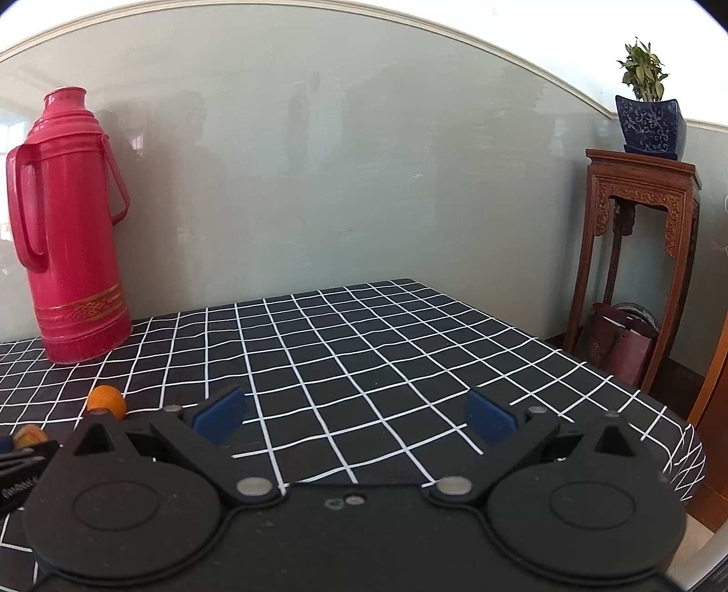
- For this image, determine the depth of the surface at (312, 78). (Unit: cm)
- 47.1 cm
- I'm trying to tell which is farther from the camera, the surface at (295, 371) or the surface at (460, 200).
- the surface at (460, 200)
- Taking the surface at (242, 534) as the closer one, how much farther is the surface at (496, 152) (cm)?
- 61.7 cm
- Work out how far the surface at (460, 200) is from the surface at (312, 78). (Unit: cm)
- 38.1 cm
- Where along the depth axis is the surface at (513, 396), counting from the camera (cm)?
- 27.8 cm
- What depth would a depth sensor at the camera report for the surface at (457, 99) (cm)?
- 58.3 cm
